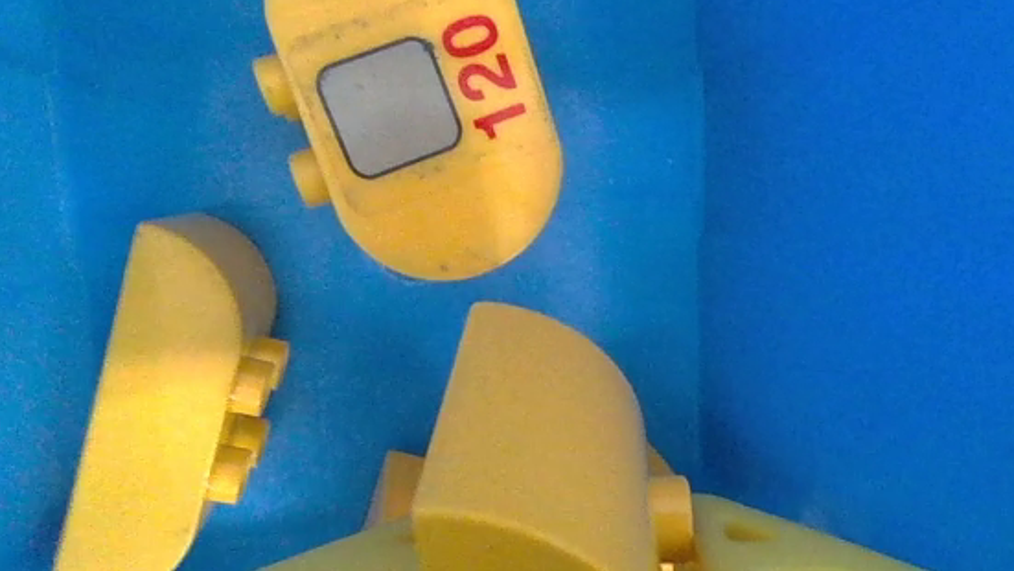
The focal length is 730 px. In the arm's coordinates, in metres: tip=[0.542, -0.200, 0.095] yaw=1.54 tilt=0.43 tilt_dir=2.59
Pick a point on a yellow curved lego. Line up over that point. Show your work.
Yellow curved lego: at (532, 505)
Going straight down, the gripper lands at: (578, 538)
Error right in the picture ≈ -0.011 m
Error up in the picture ≈ 0.018 m
Picture right, in the arm's axes = (cos(yaw), sin(yaw)) = (cos(1.54), sin(1.54)) = (0.031, 1.000)
Picture up, in the arm's axes = (-sin(yaw), cos(yaw)) = (-1.000, 0.031)
Move = error right × picture right + error up × picture up = -0.011 × (0.031, 1.000) + 0.018 × (-1.000, 0.031) = (-0.018, -0.010) m
Goal = tip + move = (0.542, -0.200) + (-0.018, -0.010) = (0.524, -0.210) m
Length of the move = √((-0.018)² + (-0.010)²) = 0.021 m
Already lined up (within 0.02 m)? 0.021 ≥ 0.02, so no
